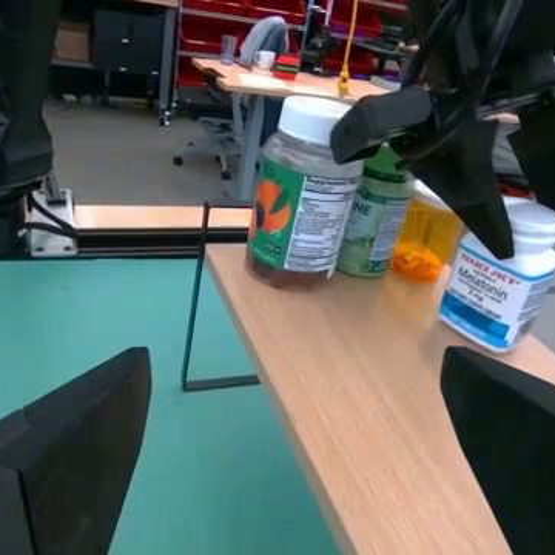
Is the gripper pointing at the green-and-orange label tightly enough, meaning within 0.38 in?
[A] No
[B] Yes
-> [A] No
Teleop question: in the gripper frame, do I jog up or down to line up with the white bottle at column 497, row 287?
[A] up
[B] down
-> [B] down
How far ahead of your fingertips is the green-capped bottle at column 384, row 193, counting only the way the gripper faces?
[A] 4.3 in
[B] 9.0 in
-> [B] 9.0 in
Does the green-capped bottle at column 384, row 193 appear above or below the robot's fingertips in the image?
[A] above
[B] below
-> [A] above
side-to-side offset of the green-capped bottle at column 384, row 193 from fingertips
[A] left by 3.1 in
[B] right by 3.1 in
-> [B] right by 3.1 in
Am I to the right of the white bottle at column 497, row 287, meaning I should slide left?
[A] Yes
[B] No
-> [B] No
